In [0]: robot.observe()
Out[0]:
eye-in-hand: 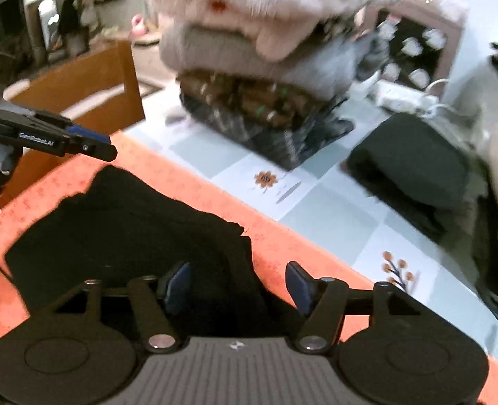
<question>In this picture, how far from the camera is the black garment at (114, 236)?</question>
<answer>0.218 metres</answer>
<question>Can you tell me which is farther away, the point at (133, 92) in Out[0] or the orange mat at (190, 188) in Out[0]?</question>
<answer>the point at (133, 92) in Out[0]</answer>
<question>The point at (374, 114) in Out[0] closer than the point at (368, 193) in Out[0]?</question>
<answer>no</answer>
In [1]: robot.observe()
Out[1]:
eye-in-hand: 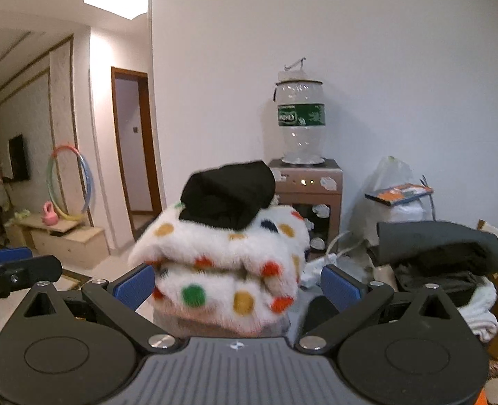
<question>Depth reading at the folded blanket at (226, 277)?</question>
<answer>0.382 metres</answer>
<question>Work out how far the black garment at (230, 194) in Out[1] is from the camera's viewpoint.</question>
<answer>0.400 metres</answer>
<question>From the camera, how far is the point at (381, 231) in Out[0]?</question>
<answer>0.284 metres</answer>
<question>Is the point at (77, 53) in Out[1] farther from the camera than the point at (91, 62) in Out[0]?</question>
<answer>yes</answer>
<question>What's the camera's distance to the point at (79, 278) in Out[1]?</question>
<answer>2.129 metres</answer>
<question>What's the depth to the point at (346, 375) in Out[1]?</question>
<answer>0.043 metres</answer>
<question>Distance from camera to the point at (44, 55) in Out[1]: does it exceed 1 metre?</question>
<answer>yes</answer>
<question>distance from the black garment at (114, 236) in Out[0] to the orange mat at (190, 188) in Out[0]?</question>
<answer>0.117 metres</answer>
